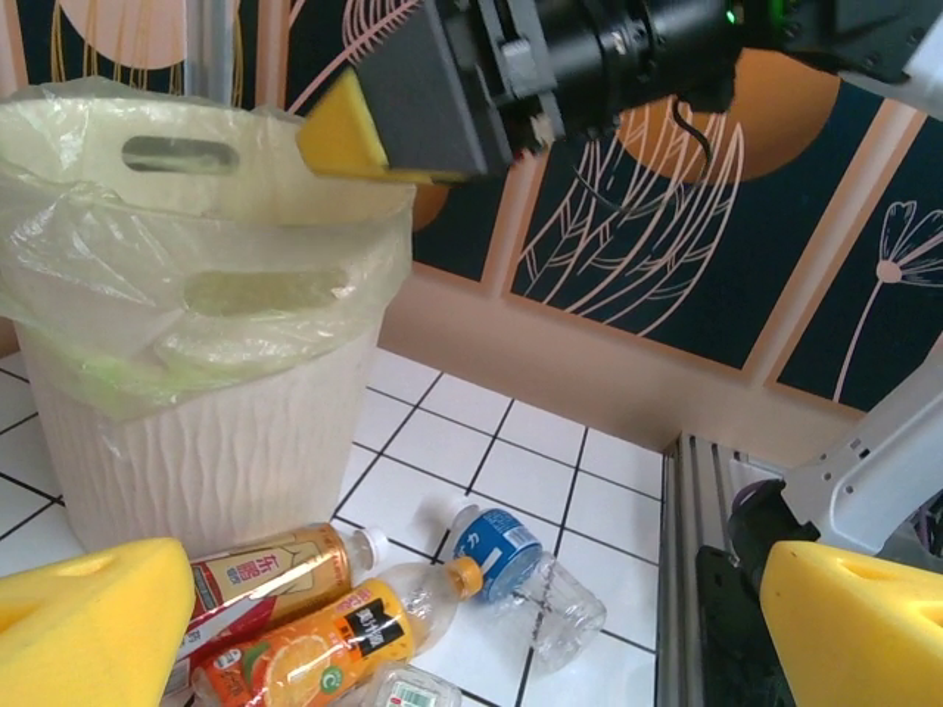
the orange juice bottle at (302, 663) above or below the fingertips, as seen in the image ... Below.
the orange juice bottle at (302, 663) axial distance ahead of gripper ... 0.161 metres.
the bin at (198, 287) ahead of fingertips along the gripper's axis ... 0.208 metres.
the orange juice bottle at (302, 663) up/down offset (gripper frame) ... 0.249 metres down.
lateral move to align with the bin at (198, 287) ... 0.139 metres to the left.
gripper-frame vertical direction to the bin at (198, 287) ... Down.
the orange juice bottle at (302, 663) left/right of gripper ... Left.
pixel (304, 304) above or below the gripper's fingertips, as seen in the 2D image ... Above.
